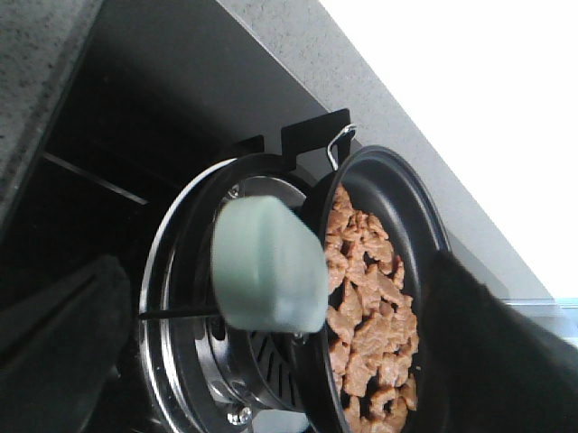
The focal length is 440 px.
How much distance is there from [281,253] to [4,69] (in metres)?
0.150

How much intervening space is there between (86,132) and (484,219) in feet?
2.184

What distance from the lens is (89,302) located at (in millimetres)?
82

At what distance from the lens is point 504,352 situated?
7.7cm

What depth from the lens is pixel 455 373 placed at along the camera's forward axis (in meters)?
0.090

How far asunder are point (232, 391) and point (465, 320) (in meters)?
0.159

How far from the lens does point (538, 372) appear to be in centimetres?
7.0

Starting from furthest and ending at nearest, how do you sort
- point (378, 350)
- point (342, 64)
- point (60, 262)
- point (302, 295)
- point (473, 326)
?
1. point (342, 64)
2. point (378, 350)
3. point (60, 262)
4. point (302, 295)
5. point (473, 326)

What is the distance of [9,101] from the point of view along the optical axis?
176 millimetres

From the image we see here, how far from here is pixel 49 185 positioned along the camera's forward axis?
7.10 inches

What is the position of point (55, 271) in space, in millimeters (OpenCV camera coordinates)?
(-92, 30, 176)

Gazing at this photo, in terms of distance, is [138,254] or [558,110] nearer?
[138,254]

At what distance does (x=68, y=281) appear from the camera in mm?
82

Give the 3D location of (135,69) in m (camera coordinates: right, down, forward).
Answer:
(-0.078, -0.064, 0.224)

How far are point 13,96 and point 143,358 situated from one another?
120mm

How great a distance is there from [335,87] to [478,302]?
0.330 metres

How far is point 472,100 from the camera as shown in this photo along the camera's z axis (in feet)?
1.599

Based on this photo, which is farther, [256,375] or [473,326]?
[256,375]

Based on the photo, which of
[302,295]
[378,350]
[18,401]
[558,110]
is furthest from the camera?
[558,110]

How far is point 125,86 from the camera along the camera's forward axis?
0.218m

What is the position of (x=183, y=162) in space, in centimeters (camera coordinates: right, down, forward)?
(-5.7, -1.8, 23.9)

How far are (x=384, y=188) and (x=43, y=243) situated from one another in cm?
18.0

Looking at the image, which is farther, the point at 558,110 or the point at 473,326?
the point at 558,110
